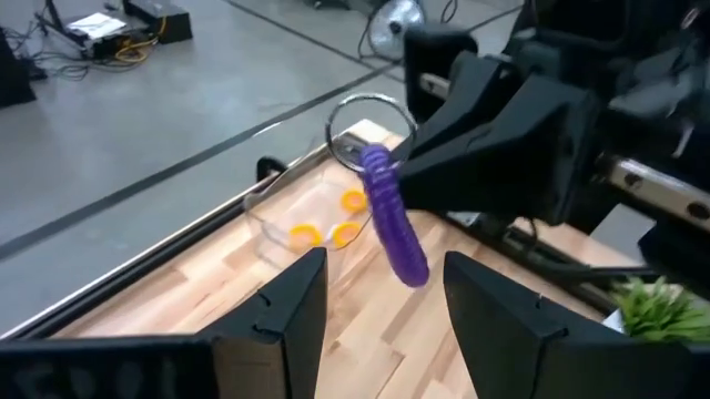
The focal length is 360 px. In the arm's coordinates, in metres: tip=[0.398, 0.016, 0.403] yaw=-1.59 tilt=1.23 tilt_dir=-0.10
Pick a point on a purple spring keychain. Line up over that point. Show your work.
Purple spring keychain: pixel (375, 167)
Going straight down, the gripper lands: below the picture
Error right in the picture ≈ -0.008 m
Error up in the picture ≈ 0.030 m
Picture right, in the arm's axes = (cos(yaw), sin(yaw)) = (cos(-1.59), sin(-1.59)) = (-0.019, -1.000)
Picture up, in the arm's axes = (-sin(yaw), cos(yaw)) = (1.000, -0.019)
Move = error right × picture right + error up × picture up = -0.008 × (-0.019, -1.000) + 0.030 × (1.000, -0.019) = (0.030, 0.007) m
Target = tip + move = (0.398, 0.016) + (0.030, 0.007) = (0.428, 0.023) m
Length of the move = √(0.030² + 0.007²) = 0.031 m
Lined up to begin with (within 0.02 m)? 0.031 ≥ 0.02, so no
